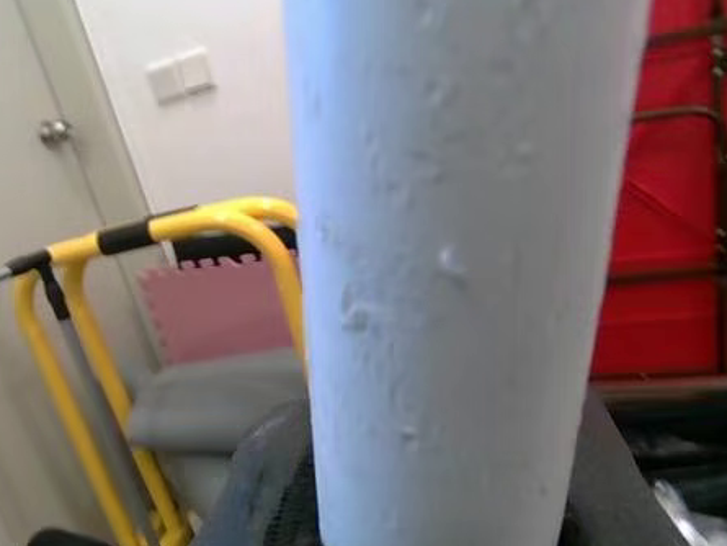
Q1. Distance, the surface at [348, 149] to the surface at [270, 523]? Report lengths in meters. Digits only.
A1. 0.036

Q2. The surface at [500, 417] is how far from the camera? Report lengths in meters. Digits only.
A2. 0.058

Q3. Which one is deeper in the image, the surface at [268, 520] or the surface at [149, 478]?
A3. surface at [149, 478]

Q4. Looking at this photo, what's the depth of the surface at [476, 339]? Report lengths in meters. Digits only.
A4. 0.056

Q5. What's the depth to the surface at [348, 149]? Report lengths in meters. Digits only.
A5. 0.053

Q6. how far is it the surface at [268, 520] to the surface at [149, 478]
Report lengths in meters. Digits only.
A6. 1.324

